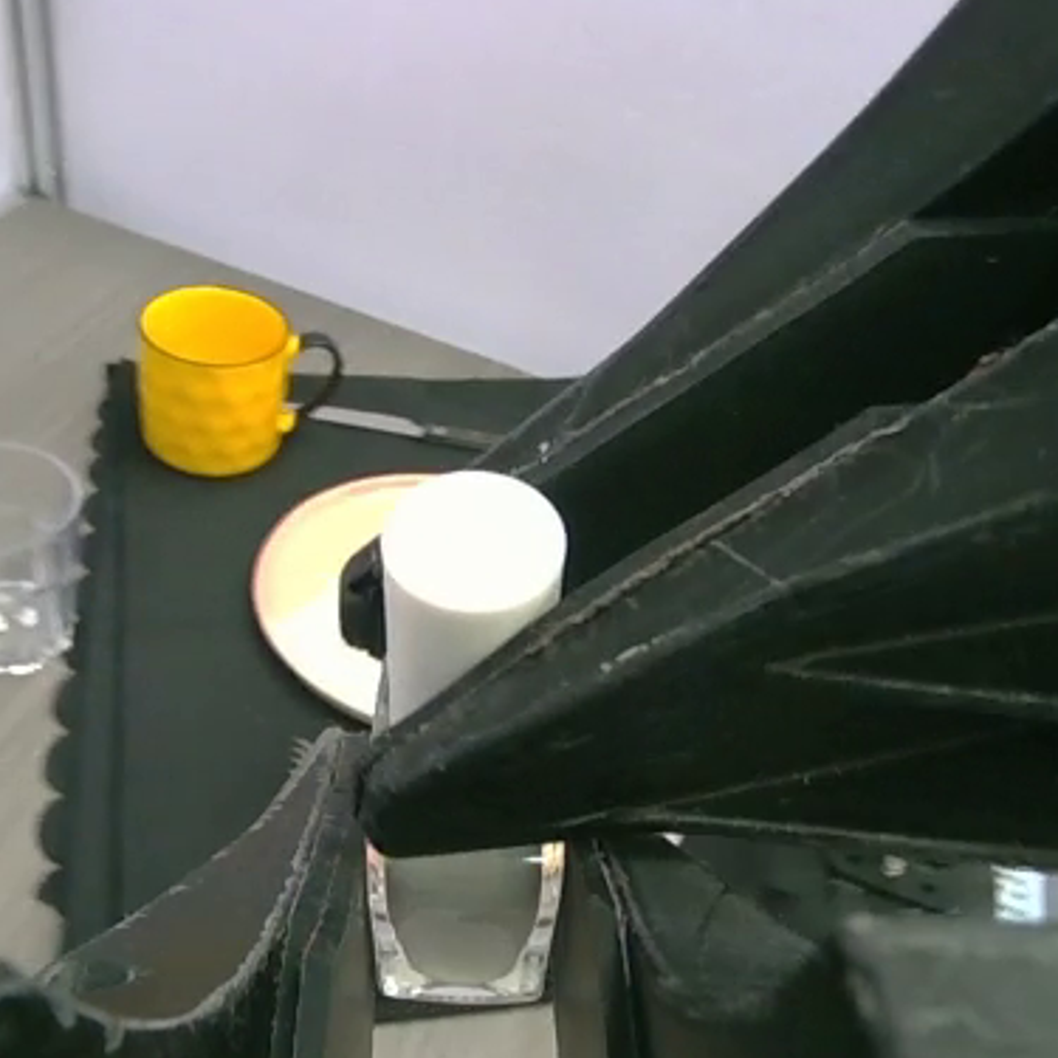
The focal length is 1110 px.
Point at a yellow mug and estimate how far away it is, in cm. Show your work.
Position in the image: (218, 348)
Edges: (241, 292), (241, 472)
Size in pixels = 472 - 292 = 180 px
Actual size ≈ 11.0 cm
Distance = focal length · actual size / size in pixels = 1110 · 11.0 / 180 = 67.8 cm
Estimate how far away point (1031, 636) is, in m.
0.082
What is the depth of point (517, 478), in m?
0.102
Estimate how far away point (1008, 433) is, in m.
0.076
